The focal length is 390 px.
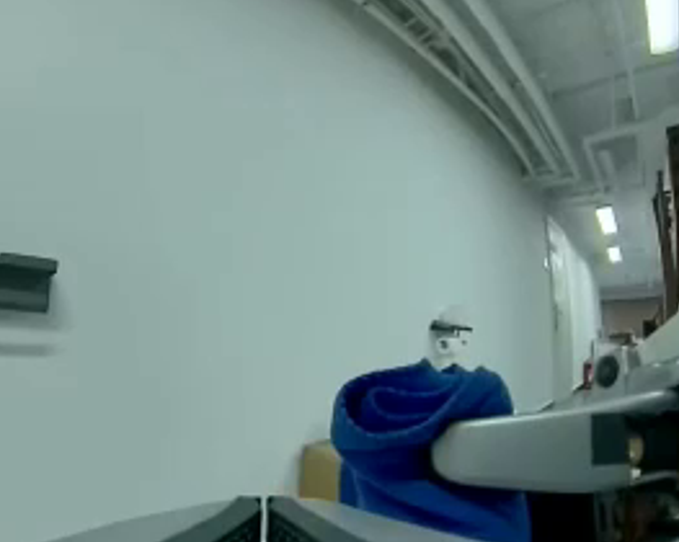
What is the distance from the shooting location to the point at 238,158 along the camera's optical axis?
1.094 metres

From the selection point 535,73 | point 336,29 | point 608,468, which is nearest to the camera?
point 608,468

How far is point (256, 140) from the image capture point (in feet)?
3.795

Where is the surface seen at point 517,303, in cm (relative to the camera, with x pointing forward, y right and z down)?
(293.4, 137.6, 23.1)

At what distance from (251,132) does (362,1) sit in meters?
1.015

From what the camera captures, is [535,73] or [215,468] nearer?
[215,468]

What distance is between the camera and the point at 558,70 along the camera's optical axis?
2595mm

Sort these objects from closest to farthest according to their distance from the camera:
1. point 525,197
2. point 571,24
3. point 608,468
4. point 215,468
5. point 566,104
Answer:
1. point 608,468
2. point 215,468
3. point 571,24
4. point 566,104
5. point 525,197

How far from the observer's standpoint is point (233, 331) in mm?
990

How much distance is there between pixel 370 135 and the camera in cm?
164.9

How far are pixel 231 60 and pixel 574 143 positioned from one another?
3483mm

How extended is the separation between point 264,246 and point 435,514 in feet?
3.373

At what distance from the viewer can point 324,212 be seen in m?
1.342

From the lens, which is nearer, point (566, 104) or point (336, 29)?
point (336, 29)

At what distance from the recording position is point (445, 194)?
2136mm

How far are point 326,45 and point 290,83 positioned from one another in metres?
0.372

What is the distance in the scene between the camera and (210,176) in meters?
1.008

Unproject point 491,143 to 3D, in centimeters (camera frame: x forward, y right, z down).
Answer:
(302.5, 121.8, -101.5)

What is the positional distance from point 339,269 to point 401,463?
122.1 centimetres

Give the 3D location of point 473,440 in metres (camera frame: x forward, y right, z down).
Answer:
(0.137, 0.052, 0.062)

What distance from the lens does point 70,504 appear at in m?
0.604

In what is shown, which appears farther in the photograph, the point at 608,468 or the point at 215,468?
the point at 215,468

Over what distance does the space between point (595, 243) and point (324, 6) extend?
4.941 meters
